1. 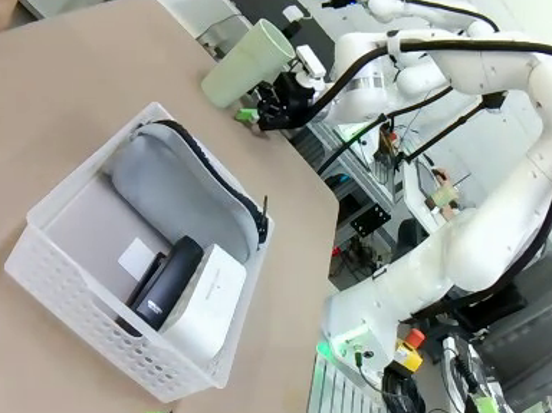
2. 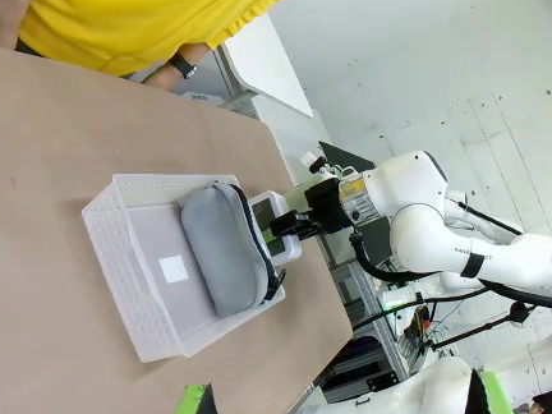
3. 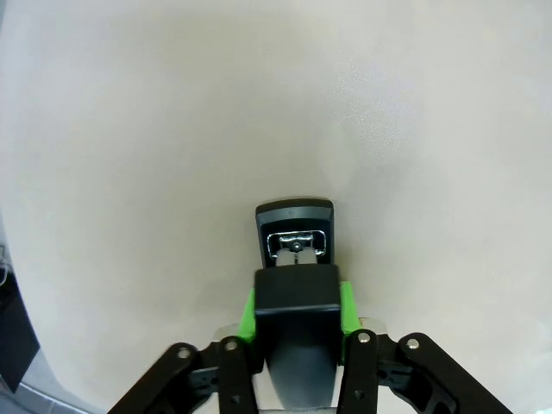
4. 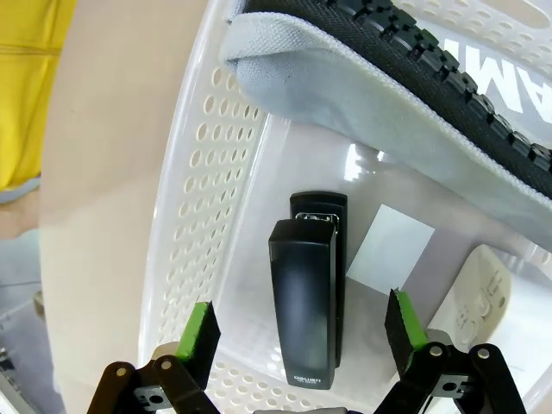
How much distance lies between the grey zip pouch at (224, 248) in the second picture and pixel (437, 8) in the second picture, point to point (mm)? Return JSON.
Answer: {"value_mm": 2741}
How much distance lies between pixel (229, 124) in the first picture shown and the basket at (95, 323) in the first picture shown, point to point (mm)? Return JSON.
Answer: {"value_mm": 556}
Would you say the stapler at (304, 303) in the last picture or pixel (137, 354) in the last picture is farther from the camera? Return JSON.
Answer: {"value": "pixel (137, 354) in the last picture"}
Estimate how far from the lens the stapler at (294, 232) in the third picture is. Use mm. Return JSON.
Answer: {"value_mm": 137}
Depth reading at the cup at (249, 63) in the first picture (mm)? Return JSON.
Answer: {"value_mm": 854}
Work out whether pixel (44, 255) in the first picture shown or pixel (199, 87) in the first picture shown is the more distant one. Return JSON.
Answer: {"value": "pixel (199, 87) in the first picture shown"}
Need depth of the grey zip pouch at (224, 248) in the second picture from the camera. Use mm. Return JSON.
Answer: {"value_mm": 657}
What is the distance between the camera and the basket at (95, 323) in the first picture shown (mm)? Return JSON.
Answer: {"value_mm": 407}
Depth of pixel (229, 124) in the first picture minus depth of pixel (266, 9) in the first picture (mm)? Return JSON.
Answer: {"value_mm": -976}
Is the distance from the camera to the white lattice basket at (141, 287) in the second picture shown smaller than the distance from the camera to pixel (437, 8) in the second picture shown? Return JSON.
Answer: {"value": true}
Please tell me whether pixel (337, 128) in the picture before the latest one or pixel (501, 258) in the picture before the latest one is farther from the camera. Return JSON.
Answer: {"value": "pixel (501, 258) in the picture before the latest one"}
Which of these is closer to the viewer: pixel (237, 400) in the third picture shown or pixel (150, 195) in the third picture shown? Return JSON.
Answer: {"value": "pixel (237, 400) in the third picture shown"}
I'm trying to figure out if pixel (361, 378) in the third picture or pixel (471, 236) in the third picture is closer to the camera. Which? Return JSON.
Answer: {"value": "pixel (361, 378) in the third picture"}
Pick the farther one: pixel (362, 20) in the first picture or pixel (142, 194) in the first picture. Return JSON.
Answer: {"value": "pixel (362, 20) in the first picture"}
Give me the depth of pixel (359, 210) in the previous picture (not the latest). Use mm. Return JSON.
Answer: {"value_mm": 141}
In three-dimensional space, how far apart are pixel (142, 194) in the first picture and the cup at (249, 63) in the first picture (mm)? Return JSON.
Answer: {"value_mm": 382}
